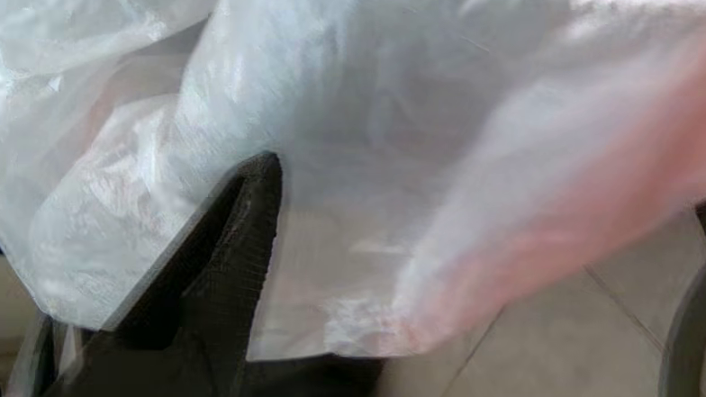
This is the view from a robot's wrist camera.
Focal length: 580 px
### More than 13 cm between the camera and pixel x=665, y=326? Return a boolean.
true

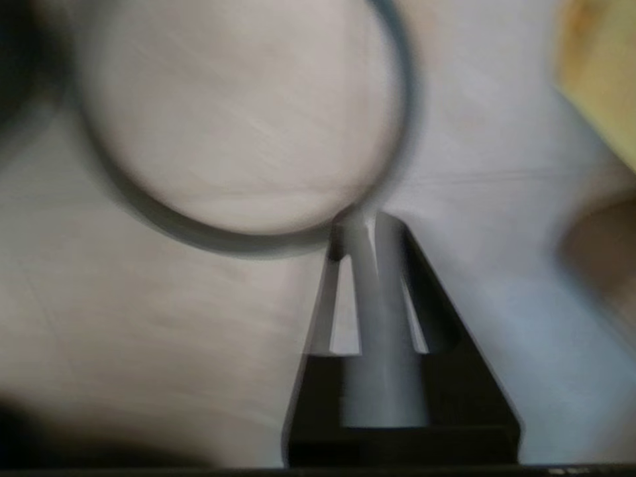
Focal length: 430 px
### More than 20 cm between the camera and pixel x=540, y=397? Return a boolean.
true

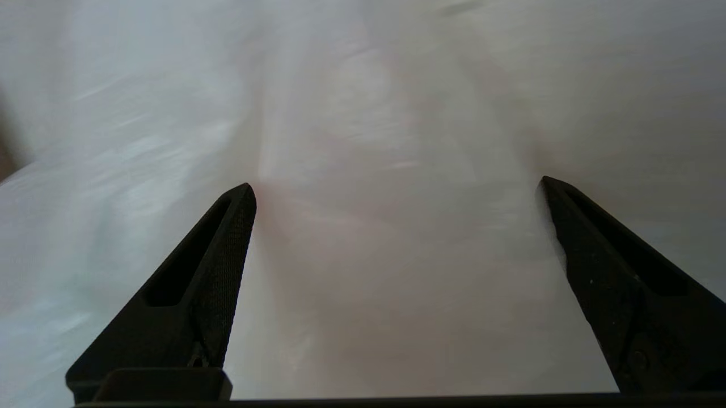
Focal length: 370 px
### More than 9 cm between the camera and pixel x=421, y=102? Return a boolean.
true

